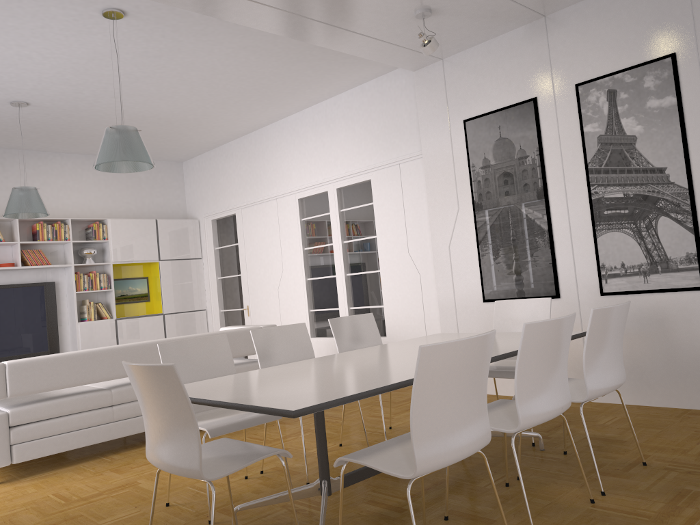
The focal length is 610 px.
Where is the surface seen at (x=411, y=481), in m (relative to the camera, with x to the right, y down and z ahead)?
(0.22, 0.84, 2.20)

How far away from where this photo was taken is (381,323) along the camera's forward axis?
707 centimetres

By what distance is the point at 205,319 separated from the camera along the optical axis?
976 centimetres

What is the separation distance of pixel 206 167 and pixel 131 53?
4.09 m

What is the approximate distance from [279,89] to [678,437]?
528 centimetres

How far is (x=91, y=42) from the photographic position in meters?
5.31

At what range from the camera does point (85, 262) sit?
341 inches

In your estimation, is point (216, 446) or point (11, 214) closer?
point (216, 446)

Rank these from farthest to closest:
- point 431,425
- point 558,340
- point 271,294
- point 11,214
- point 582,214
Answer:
point 271,294, point 11,214, point 582,214, point 558,340, point 431,425

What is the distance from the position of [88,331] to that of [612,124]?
714 cm

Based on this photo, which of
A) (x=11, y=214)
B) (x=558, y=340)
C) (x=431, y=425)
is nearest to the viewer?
(x=431, y=425)

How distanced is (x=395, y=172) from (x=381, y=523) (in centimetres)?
445

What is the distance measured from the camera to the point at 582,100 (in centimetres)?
503

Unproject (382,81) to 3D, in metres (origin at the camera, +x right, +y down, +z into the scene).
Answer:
(0.37, -1.92, 6.89)

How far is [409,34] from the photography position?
5.37 metres

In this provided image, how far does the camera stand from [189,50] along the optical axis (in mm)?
5702

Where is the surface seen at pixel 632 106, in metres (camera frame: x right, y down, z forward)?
(2.21, -1.12, 4.74)

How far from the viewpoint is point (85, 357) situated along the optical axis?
4742mm

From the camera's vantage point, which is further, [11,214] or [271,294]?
[271,294]

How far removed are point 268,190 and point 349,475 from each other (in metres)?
5.83

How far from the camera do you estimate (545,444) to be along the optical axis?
397 centimetres

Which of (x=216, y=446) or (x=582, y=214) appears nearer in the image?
(x=216, y=446)

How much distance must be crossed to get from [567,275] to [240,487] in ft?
10.4
